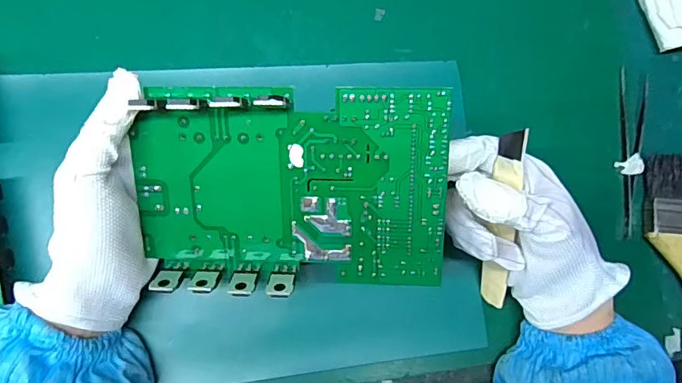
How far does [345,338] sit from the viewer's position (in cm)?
35.2

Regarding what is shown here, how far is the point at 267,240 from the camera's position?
295mm

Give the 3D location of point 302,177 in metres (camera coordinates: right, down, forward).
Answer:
(-0.022, -0.008, 0.282)

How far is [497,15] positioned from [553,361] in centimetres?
25.8

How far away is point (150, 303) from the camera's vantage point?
33.4 centimetres

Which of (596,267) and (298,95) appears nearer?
(596,267)

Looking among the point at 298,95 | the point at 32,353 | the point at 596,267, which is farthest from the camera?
the point at 298,95

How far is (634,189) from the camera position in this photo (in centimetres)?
37.8

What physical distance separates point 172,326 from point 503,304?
23.1 cm

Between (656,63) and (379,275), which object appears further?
(656,63)

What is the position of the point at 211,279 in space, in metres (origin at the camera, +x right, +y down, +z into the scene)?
(-0.075, 0.051, 0.286)

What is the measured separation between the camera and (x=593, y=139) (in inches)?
15.09

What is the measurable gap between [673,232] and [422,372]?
21.5 centimetres

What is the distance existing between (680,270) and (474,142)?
211 mm

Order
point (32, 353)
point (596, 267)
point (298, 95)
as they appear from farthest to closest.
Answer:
point (298, 95) → point (596, 267) → point (32, 353)

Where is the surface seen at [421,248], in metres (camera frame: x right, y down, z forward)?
(0.047, 0.033, 0.288)

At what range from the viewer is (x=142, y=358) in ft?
1.034

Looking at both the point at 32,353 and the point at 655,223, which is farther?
the point at 655,223

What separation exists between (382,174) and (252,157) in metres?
0.074

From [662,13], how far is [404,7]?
204 millimetres

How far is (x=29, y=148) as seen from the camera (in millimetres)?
331

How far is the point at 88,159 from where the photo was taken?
0.252m

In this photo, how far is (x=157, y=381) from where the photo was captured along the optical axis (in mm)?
327
